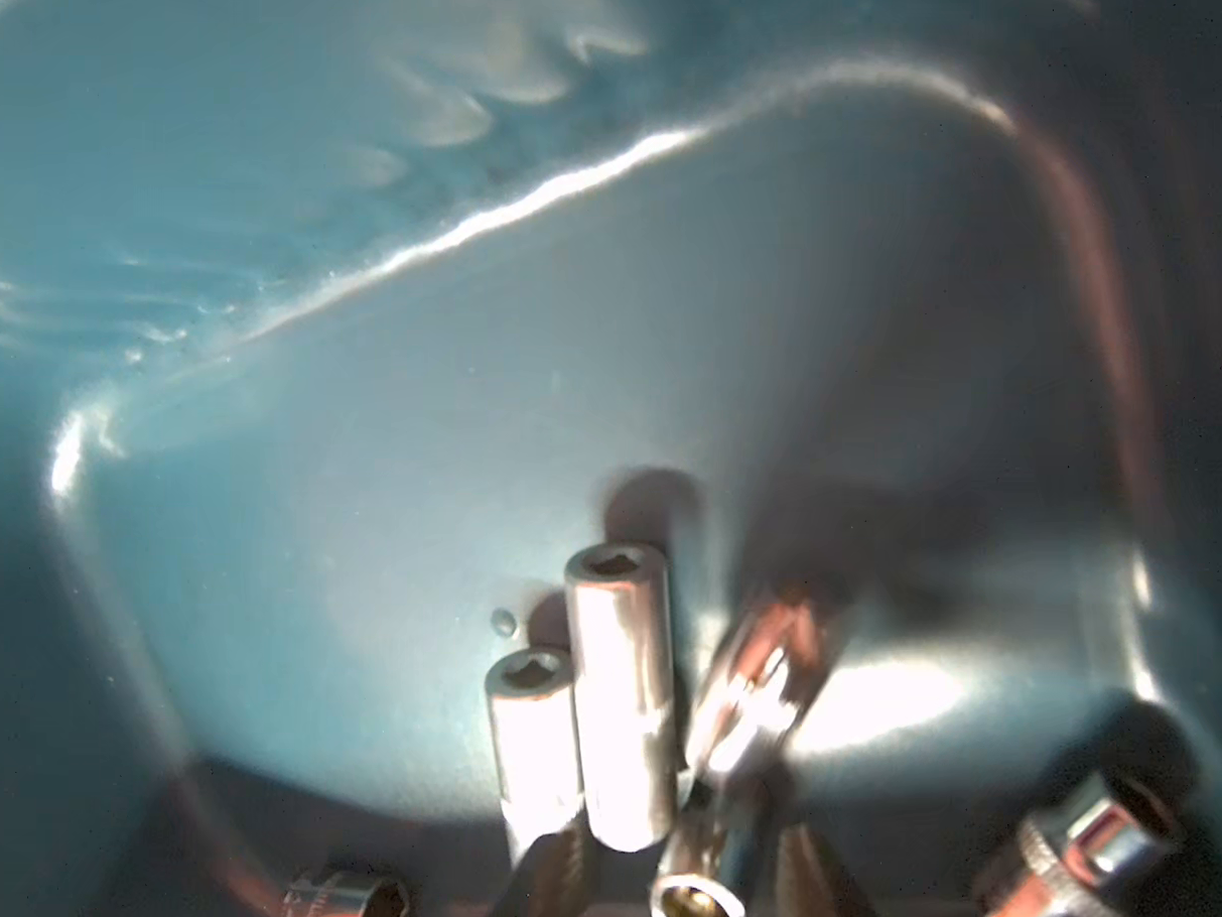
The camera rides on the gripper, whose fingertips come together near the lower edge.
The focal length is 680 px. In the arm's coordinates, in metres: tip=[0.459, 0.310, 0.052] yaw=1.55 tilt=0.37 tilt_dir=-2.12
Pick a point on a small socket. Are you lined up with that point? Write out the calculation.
Small socket: at (698, 904)
Going straight down, the gripper lands at: (711, 776)
Error right in the image ≈ 0.000 m
Error up in the image ≈ -0.016 m
Image right, in the arm's axes = (cos(yaw), sin(yaw)) = (cos(1.55), sin(1.55)) = (0.021, 1.000)
Image up, in the arm's axes = (-sin(yaw), cos(yaw)) = (-1.000, 0.021)
Move = error right * image right + error up * image up = 0.000 * (0.021, 1.000) + (-0.016) * (-1.000, 0.021) = (0.016, 0.000) m
Target = tip + move = (0.459, 0.310) + (0.016, 0.000) = (0.475, 0.310) m
Distance to move = sqrt(0.016^2 + 0.000^2) = 0.016 m
Lined up (within 0.02 m)? 0.016 < 0.02, so yes
